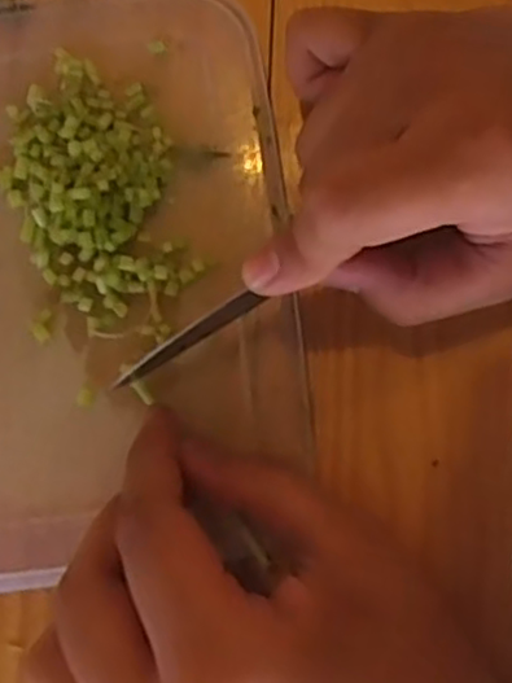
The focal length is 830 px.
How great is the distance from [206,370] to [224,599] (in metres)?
0.08

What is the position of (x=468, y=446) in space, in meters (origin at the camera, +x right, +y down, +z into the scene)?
(0.070, 0.034, 0.273)

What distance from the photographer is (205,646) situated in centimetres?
20.8

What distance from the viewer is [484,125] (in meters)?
0.20

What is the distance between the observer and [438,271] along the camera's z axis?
23.5 centimetres

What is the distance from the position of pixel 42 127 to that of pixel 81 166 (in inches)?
0.82

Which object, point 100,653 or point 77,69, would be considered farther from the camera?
point 77,69

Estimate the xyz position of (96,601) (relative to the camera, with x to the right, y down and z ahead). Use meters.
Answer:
(-0.041, 0.068, 0.236)

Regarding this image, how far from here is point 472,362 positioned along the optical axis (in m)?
0.27

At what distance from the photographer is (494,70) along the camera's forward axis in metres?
0.21

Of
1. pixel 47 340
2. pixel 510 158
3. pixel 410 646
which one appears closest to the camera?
pixel 510 158

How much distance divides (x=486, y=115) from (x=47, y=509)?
7.30 inches

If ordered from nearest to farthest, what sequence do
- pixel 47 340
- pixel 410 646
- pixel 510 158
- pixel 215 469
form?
pixel 510 158, pixel 410 646, pixel 215 469, pixel 47 340

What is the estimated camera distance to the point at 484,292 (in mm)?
238

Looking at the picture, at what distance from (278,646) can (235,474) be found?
57 mm

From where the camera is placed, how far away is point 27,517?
0.929ft

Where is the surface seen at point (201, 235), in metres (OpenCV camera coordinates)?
(-0.018, -0.036, 0.276)

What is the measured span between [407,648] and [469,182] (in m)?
0.12

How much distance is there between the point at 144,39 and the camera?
281mm

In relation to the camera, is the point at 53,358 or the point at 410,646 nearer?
the point at 410,646

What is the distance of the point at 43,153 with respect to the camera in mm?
282

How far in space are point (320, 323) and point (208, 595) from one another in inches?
3.80
